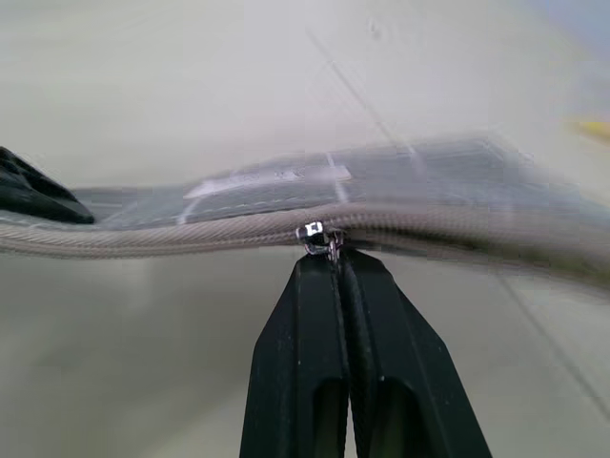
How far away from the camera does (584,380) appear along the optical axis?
20.7cm

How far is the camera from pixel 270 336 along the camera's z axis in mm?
67

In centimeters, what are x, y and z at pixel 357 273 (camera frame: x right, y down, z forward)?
(1.2, 0.9, 7.6)

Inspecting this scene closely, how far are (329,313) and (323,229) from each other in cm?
2.4

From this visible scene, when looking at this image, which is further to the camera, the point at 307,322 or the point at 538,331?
the point at 538,331

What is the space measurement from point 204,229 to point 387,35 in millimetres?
460

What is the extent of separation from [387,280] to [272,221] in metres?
0.03

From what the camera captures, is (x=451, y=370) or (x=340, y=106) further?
(x=340, y=106)

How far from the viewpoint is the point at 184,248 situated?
0.09 meters

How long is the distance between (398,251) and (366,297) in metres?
0.02

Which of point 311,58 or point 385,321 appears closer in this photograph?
point 385,321

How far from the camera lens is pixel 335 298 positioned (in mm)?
71

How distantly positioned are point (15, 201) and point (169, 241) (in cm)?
5.9

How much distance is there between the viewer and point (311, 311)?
67 mm

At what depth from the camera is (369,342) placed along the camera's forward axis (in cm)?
6.3

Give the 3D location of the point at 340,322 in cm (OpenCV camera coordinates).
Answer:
(0.7, 1.6, 6.6)

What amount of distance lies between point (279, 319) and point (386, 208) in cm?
3.5

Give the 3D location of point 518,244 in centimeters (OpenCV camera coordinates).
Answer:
(4.6, 0.3, 7.8)

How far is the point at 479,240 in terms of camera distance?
8.0 cm

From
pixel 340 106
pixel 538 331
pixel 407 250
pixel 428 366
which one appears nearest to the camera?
pixel 428 366

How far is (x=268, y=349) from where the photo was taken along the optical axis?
6.4 centimetres

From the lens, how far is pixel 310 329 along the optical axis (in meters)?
0.06

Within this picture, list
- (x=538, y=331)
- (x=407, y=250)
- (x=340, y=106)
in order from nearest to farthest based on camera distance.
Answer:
(x=407, y=250)
(x=538, y=331)
(x=340, y=106)
